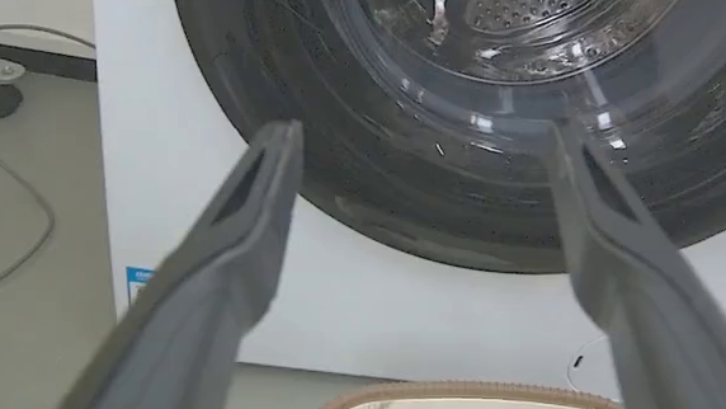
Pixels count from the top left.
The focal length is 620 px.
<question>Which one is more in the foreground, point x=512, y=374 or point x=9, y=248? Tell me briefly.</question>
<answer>Point x=512, y=374 is nearer the lens.</answer>
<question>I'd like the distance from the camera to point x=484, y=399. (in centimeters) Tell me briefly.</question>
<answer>That's 52.2 cm.</answer>
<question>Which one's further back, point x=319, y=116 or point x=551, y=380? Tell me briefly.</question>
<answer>I'd go with point x=551, y=380.</answer>
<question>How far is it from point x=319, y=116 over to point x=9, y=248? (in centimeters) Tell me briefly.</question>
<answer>Just about 52.6 cm.</answer>
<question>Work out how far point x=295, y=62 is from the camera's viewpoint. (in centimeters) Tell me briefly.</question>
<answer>Point x=295, y=62 sits about 42.7 cm away.</answer>
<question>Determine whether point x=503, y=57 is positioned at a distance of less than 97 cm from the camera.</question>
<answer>yes</answer>
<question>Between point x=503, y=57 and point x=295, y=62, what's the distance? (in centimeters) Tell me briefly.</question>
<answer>About 16.8 cm apart.</answer>
